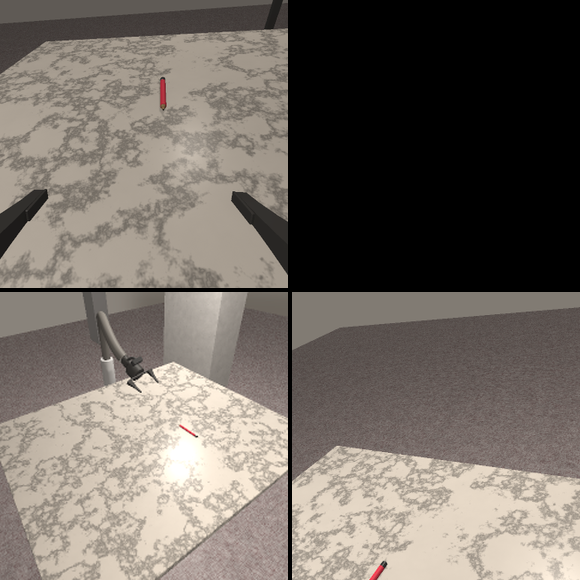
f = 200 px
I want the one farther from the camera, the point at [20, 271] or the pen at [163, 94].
pen at [163, 94]
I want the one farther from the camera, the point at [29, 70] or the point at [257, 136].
point at [29, 70]
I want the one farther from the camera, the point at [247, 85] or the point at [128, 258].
point at [247, 85]
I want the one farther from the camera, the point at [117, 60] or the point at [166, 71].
point at [117, 60]
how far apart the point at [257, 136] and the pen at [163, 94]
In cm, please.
16.9
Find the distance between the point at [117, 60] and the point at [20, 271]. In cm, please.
49.8
